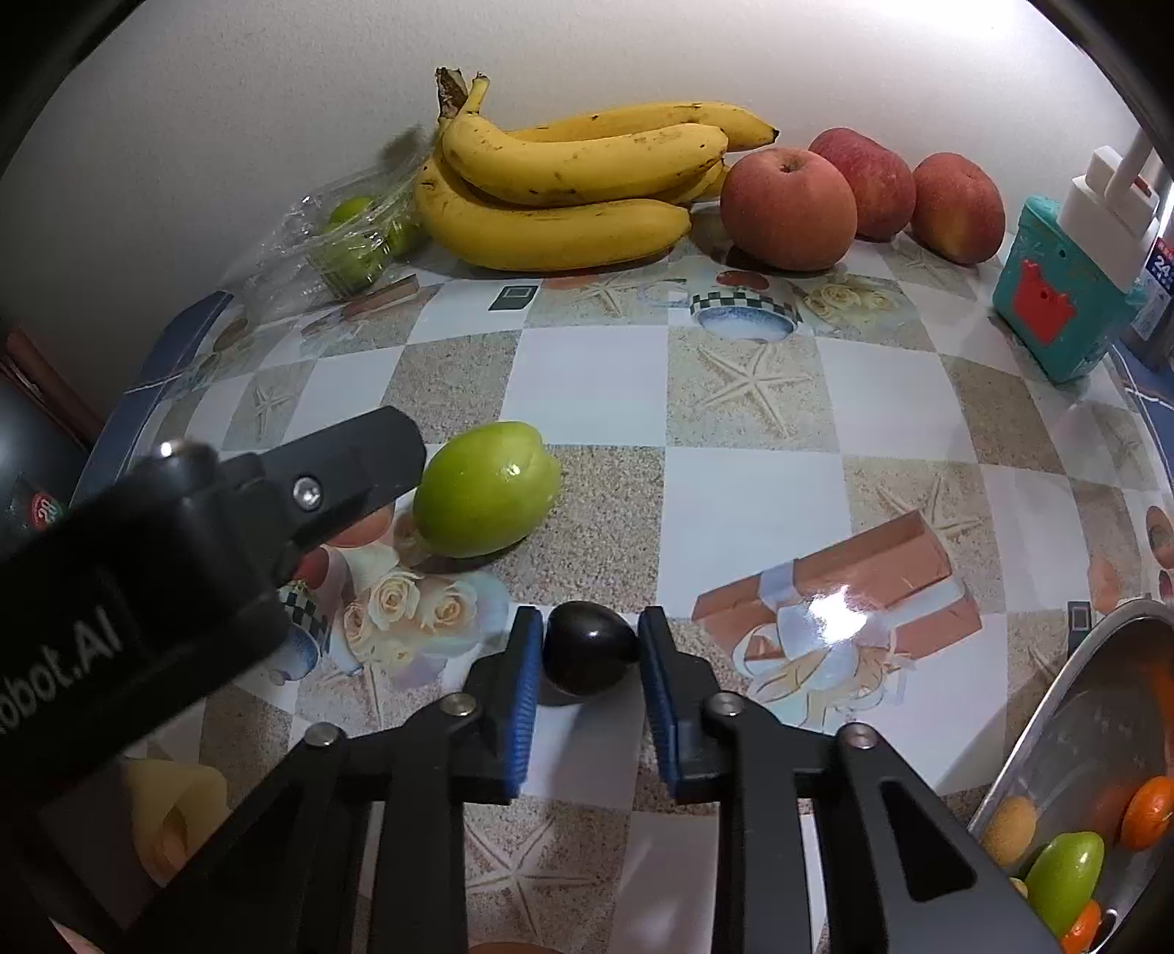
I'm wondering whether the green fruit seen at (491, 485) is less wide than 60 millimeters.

Yes

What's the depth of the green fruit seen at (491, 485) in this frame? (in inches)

5.1 inches

